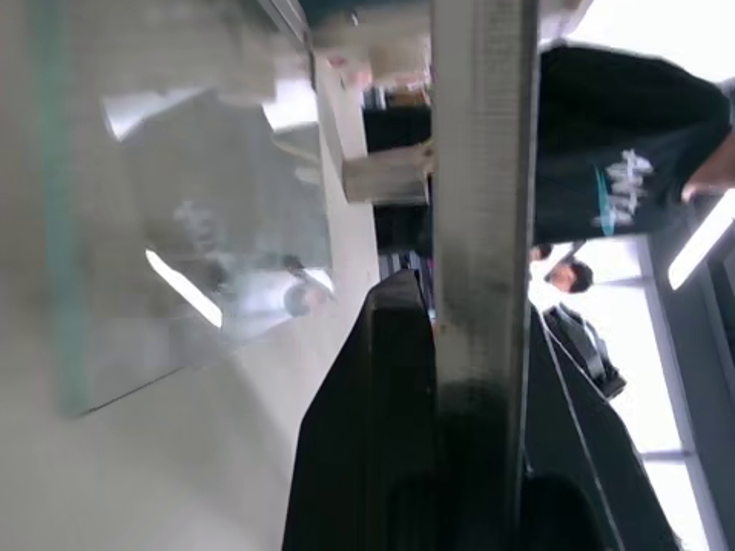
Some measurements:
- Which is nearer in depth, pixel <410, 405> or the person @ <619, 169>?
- Pixel <410, 405>
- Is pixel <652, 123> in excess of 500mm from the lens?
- Yes
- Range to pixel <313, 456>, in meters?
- About 0.063m
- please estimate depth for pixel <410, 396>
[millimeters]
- About 66mm
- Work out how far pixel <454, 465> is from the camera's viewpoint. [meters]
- About 0.061m
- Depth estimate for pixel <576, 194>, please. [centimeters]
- About 93.2cm
